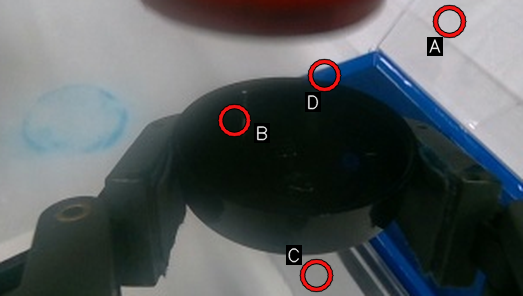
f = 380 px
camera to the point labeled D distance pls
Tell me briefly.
201 millimeters.
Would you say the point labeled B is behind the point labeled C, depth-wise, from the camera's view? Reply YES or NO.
NO
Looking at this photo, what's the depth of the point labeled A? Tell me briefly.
About 277 millimeters from the camera.
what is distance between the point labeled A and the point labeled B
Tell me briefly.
I get 252 millimeters.
